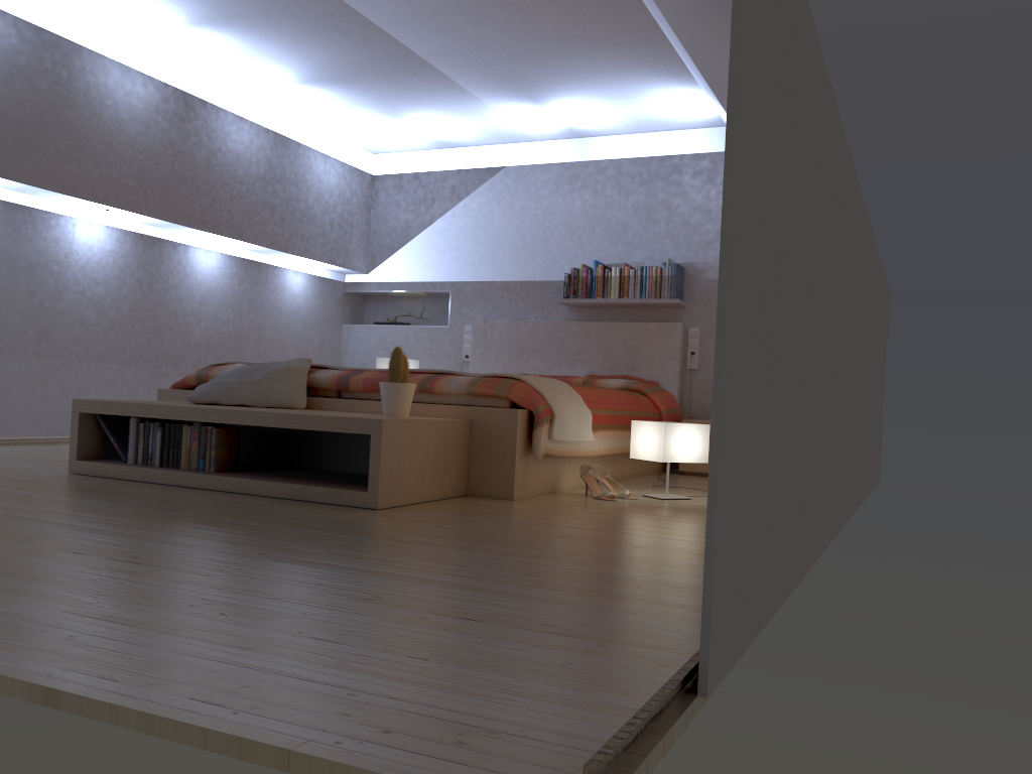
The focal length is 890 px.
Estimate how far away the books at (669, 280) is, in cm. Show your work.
Edge pixels: (672, 260), (670, 299)
True size ≈ 27.1 cm
Size in pixels = sqrt((672 - 670)^2 + (299 - 260)^2) = 39 px
Depth = focal length * true size / size in pixels = 890 * 27.1 / 39 = 618.4 cm
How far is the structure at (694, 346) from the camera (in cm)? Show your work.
Edge pixels: (693, 327), (692, 370)
True size ≈ 29.8 cm
Size in pixels = sqrt((693 - 692)^2 + (370 - 327)^2) = 43 px
Depth = focal length * true size / size in pixels = 890 * 29.8 / 43 = 616.8 cm
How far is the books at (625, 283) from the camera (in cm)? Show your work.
Edge pixels: (626, 263), (625, 298)
True size ≈ 25.2 cm
Size in pixels = sqrt((626 - 625)^2 + (298 - 263)^2) = 35 px
Depth = focal length * true size / size in pixels = 890 * 25.2 / 35 = 640.8 cm
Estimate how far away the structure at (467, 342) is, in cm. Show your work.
Edge pixels: (468, 323), (466, 361)
True size ≈ 30.2 cm
Size in pixels = sqrt((468 - 466)^2 + (361 - 323)^2) = 38 px
Depth = focal length * true size / size in pixels = 890 * 30.2 / 38 = 707.3 cm
